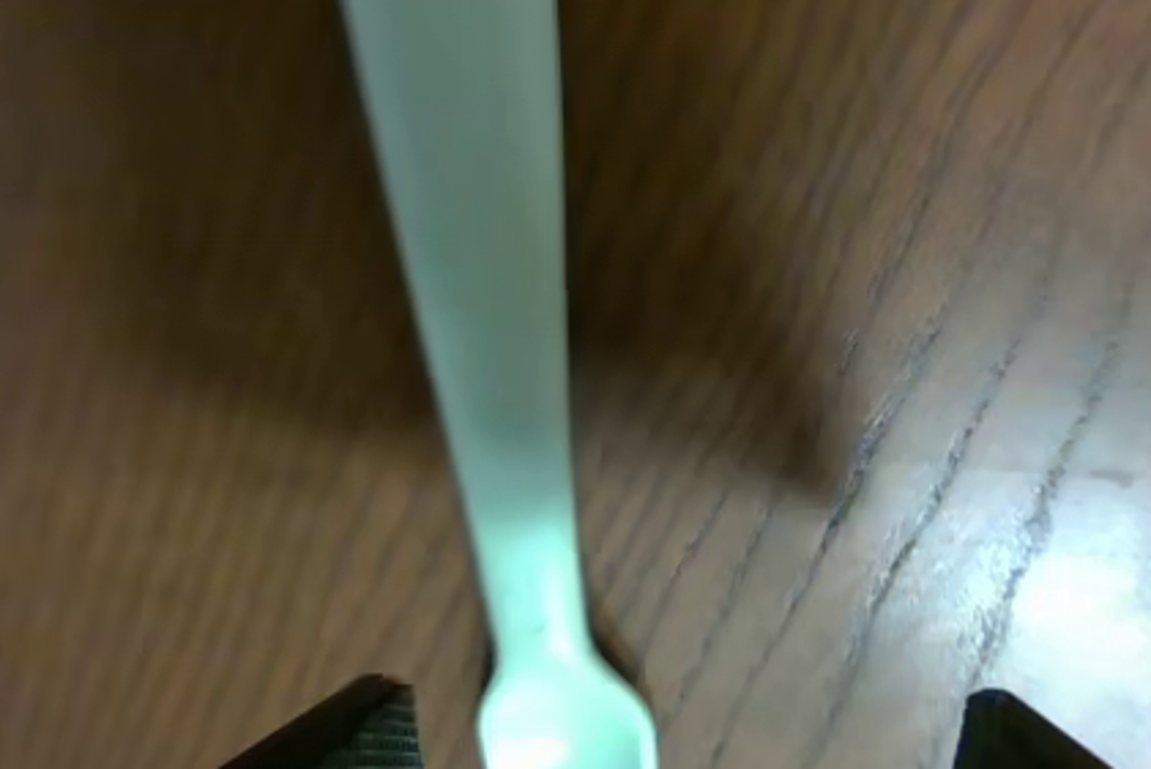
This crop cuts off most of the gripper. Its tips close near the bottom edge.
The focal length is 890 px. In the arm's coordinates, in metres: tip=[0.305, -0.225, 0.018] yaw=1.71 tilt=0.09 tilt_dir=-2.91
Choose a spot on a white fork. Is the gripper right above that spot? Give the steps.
White fork: at (496, 433)
Where the gripper would land: (683, 603)
Offset right in the picture ≈ -0.025 m
Offset up in the picture ≈ 0.026 m
Picture right, in the arm's axes = (cos(yaw), sin(yaw)) = (cos(1.71), sin(1.71)) = (-0.139, 0.990)
Picture up, in the arm's axes = (-sin(yaw), cos(yaw)) = (-0.990, -0.139)
Move = offset right × picture right + offset up × picture up = -0.025 × (-0.139, 0.990) + 0.026 × (-0.990, -0.139) = (-0.022, -0.028) m
Target = tip + move = (0.305, -0.225) + (-0.022, -0.028) = (0.283, -0.253) m
Length of the move = √((-0.022)² + (-0.028)²) = 0.036 m
Lined up (within 0.02 m)? 0.036 ≥ 0.02, so no
